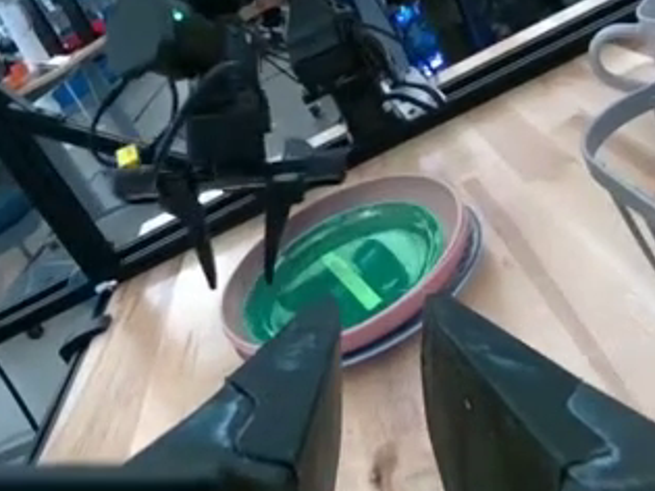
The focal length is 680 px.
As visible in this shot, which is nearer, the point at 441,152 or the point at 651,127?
the point at 651,127

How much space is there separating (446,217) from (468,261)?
0.05 m

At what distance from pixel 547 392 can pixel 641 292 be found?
0.35m

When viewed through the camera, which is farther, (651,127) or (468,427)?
(651,127)

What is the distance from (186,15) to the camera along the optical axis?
0.48 meters

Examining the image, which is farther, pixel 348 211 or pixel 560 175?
pixel 348 211

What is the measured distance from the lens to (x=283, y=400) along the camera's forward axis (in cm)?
7.0

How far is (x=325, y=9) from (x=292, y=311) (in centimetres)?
34.1

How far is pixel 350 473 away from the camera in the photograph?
1.242 ft

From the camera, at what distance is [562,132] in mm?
597

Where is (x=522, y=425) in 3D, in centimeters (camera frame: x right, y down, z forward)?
(2.0, 1.8, 6.9)

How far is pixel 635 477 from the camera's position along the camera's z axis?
0.06 meters

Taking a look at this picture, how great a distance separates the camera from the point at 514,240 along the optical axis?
491mm

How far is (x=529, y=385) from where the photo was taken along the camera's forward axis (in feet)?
0.24

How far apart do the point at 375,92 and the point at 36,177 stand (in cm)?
39.0

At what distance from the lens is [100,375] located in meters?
0.63

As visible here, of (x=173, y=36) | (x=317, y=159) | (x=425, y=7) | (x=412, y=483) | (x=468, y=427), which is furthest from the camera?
(x=425, y=7)

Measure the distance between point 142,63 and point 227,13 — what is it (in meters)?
0.10

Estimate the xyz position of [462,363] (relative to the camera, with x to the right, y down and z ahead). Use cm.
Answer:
(1.7, 1.5, 8.7)

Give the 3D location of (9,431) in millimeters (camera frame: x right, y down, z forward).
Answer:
(-1075, 627, 2304)

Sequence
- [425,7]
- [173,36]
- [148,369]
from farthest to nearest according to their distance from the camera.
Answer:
1. [425,7]
2. [148,369]
3. [173,36]

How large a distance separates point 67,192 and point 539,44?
56.8cm

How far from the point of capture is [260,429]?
6.5 centimetres
